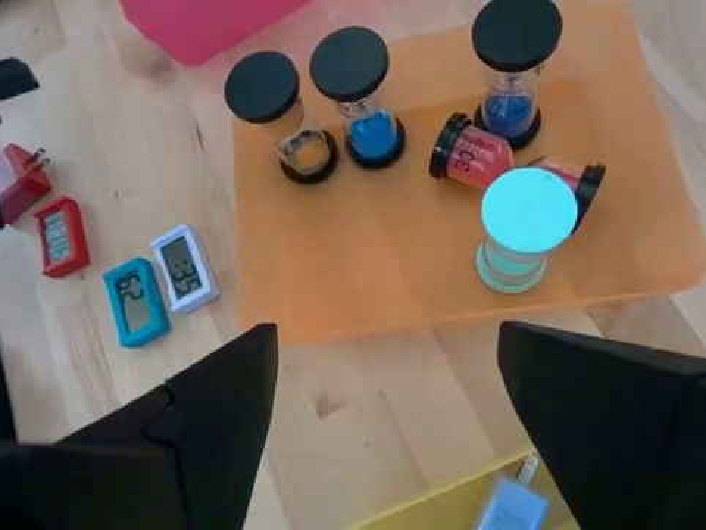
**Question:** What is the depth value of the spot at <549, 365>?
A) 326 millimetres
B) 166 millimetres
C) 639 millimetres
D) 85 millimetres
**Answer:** D

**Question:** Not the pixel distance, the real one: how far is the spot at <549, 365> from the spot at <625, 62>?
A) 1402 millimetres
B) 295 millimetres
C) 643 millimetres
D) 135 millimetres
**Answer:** B

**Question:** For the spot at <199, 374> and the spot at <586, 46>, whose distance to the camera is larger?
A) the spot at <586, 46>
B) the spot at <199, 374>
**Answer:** A

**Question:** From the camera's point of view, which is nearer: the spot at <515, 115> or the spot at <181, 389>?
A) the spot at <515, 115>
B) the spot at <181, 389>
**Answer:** B

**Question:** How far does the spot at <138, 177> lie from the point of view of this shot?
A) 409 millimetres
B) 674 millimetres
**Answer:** A

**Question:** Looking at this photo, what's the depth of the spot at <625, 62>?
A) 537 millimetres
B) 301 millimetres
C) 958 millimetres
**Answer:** B

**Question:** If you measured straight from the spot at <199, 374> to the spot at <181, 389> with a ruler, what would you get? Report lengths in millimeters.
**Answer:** 5 millimetres

